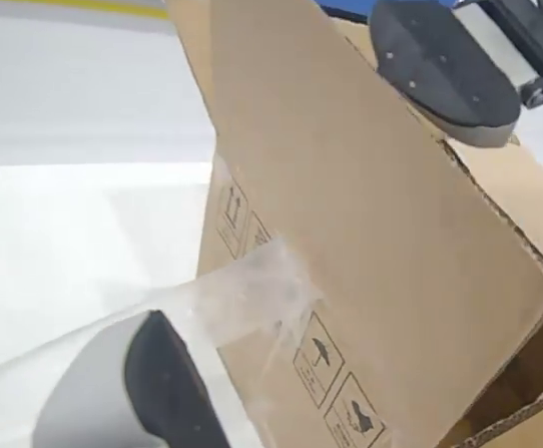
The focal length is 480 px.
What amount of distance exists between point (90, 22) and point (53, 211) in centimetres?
191.8

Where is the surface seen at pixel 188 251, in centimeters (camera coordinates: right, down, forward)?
(-7.3, 2.6, 47.5)

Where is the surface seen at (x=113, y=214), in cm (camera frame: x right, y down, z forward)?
(-13.6, -0.5, 48.8)

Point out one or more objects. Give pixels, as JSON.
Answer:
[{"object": "box", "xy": [367, 247]}]

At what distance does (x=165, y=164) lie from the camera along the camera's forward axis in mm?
558

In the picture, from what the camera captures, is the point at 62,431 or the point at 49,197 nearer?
the point at 62,431

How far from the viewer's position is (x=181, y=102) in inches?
76.73

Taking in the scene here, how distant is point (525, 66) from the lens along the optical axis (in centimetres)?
15.2

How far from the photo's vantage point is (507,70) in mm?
151

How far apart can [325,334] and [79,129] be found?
1611mm

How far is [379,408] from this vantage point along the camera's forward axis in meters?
0.20

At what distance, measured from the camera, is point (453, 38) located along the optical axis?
6.13 inches

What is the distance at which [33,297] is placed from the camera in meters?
0.41

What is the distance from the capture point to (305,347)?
25.5 cm

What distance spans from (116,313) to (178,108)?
5.216ft

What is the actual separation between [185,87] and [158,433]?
2026 mm

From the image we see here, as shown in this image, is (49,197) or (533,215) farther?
(49,197)

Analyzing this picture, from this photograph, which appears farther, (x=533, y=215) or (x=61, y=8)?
(x=61, y=8)
